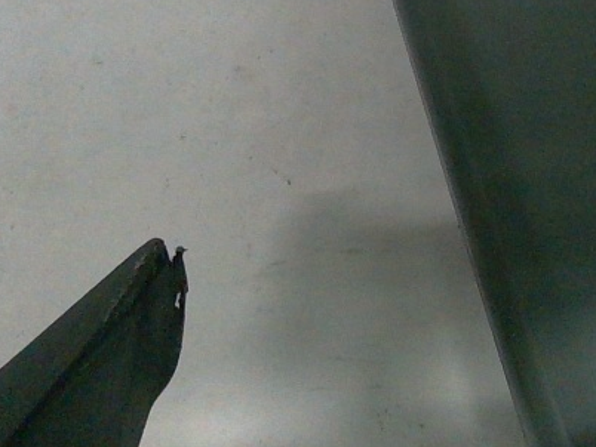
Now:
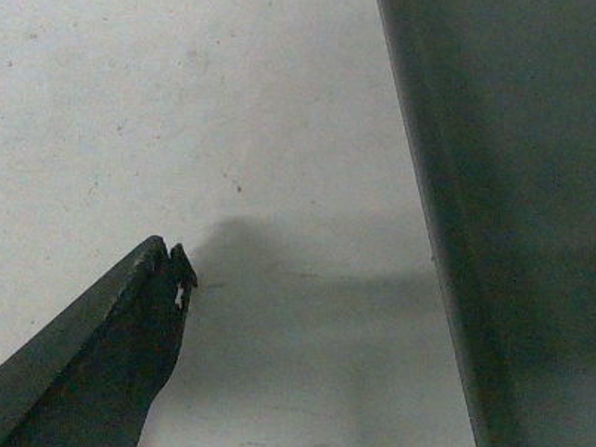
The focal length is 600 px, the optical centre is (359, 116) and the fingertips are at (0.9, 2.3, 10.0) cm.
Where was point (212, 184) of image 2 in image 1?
[265, 179]
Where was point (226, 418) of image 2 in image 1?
[296, 369]
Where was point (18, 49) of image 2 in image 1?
[87, 75]
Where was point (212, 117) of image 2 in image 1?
[261, 123]
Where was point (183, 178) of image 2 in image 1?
[240, 176]
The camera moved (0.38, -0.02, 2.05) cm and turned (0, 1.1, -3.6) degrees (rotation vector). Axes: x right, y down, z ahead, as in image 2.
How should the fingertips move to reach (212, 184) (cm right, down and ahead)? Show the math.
In image 1: (265, 179)
Lens distortion: small
With the camera's turn undone = (265, 179) rotated by (0, -1.1, 3.6) degrees = (249, 173)
Shift in x = 249 − 212 = 37 px
Pixels from centre = 249 − 359 = -110 px
Depth = (focal length × move right − pixels from centre × move ahead) / shift = (600 × 0.38 − (-110) × 2.05) / 37 = (228 − (-225.5)) / 37 = 453.5 / 37 = 12.3 cm
Right of the camera = (x − centre x) × depth / focal length = (212 − 359) × 12.3 / 600 = -3.0 cm
Down from the camera = (y − centre y) × depth / focal length = (184 − 116) × 12.3 / 600 = 1.4 cm
From the fingertips = (right, down, depth) − fingertips = (-3.0, 1.4, 12.3) − (0.9, 2.3, 10.0) = (-3.9, -0.9, 2.3) cm
If I closed now, would that point be between the fingertips? no
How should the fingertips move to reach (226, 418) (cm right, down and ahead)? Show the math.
In image 1: (296, 369)
Lens distortion: small
With the camera's turn undone = (296, 369) rotated by (0, -1.1, 3.6) degrees = (269, 365)
Shift in y = 365 − 418 = -53 px
Pixels from centre = 365 − 116 = 249 px
Depth = (focal length × move down − pixels from centre × move ahead) / shift = (600 × (-0.02) − 249 × 2.05) / (-53) = (-12 − 510.45) / (-53) = -522.45 / (-53) = 9.9 cm
Right of the camera = (x − centre x) × depth / focal length = (226 − 359) × 9.9 / 600 = -2.2 cm
Down from the camera = (y − centre y) × depth / focal length = (418 − 116) × 9.9 / 600 = 5.0 cm
From the fingertips = (right, down, depth) − fingertips = (-2.2, 5.0, 9.9) − (0.9, 2.3, 10.0) = (-3.1, 2.7, -0.1) cm
If I closed now, would that point be between the fingertips? no
